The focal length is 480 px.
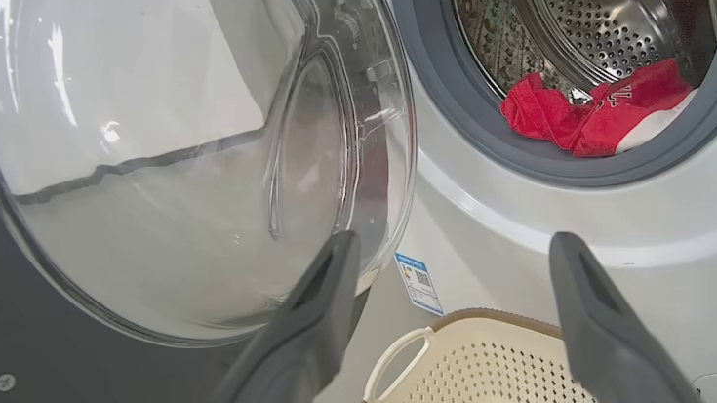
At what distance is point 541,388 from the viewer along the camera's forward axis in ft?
1.637

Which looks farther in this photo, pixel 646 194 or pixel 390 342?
pixel 390 342

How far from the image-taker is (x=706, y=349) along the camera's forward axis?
0.357m

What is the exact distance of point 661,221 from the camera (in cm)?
35.1

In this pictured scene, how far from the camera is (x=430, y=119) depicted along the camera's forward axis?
47.5cm

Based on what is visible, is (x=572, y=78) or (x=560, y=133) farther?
(x=572, y=78)

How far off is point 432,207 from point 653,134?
257mm

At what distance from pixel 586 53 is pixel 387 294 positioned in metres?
0.470

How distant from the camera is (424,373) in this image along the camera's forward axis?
520 mm

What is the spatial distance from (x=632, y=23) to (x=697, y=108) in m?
0.327

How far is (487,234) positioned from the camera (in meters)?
0.498

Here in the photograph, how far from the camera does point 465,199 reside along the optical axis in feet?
1.640

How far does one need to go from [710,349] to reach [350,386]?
44.0cm

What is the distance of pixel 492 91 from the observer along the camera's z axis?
46.2 cm

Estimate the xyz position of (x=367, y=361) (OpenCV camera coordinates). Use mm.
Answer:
(16, 221, 680)

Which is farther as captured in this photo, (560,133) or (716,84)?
(560,133)

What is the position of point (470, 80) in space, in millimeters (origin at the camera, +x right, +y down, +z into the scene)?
(111, -119, 454)
